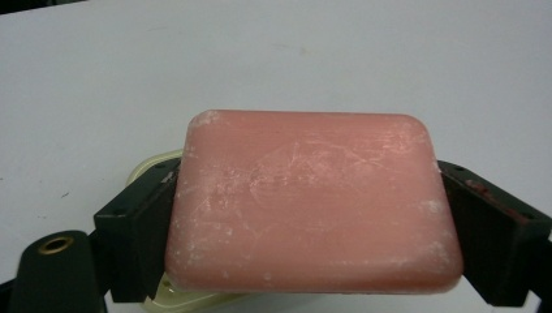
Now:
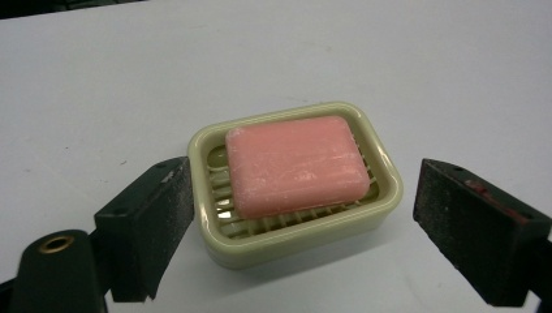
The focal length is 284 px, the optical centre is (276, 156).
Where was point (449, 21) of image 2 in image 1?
[441, 14]
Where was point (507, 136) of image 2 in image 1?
[498, 151]
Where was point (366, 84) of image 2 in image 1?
[343, 92]
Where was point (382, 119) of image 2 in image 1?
hidden
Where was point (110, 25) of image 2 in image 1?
[58, 29]
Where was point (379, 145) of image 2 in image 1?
hidden
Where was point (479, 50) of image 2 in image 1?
[473, 48]
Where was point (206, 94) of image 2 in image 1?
[162, 110]
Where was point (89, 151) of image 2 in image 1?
[27, 182]
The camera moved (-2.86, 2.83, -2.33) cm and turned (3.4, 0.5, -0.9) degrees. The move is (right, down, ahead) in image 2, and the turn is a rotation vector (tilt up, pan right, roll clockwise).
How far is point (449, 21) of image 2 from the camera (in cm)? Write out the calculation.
Same point in image 1: (441, 14)
Lens distortion: small
Corrected for the turn = (441, 14) rotated by (-3.4, -0.5, 0.9) degrees = (435, 38)
Parallax in y = 38 - 21 = 17 px
Pixels from centre = 38 - 156 = -118 px
Depth = (focal length × move down - pixels from centre × move ahead) / parallax = (284 × 2.83 - (-118) × (-2.33)) / 17 = (803.72 - 274.94) / 17 = 528.78 / 17 = 31.1 cm
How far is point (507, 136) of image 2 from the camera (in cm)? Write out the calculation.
Same point in image 1: (498, 151)
Lens distortion: small
Corrected for the turn = (498, 151) rotated by (-3.4, -0.5, 0.9) degrees = (494, 171)
Parallax in y = 171 - 136 = 35 px
Pixels from centre = 171 - 156 = 15 px
Depth = (focal length × move down - pixels from centre × move ahead) / parallax = (284 × 2.83 - 15 × (-2.33)) / 35 = (803.72 - (-34.95)) / 35 = 838.67 / 35 = 24.0 cm
